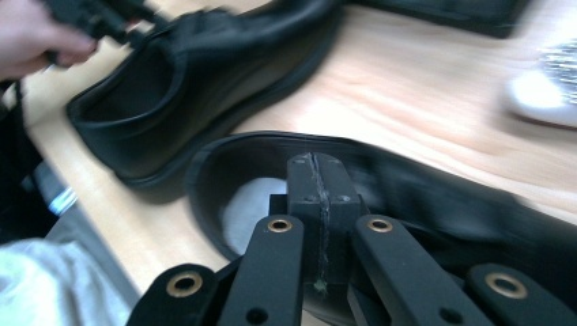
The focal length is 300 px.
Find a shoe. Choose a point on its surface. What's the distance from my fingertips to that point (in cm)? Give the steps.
Where the fingertips would meet: pixel (311, 180), depth ≈ 11.2 cm
Shoe: pixel (223, 63), depth ≈ 22.7 cm
Forward = object depth - fingertip depth = 22.7 - 11.2 = 11.5 cm
Right of the fingertips ≈ -5.8 cm
Down from the fingertips ≈ -8.3 cm
Straight-line distance = sqrt(forward^2 + right^2 + down^2) = sqrt(11.5^2 + (-5.8)^2 + (-8.3)^2) = 15.3 cm
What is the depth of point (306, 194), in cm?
8.3
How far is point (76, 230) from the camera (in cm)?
34.3
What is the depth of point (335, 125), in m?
0.262
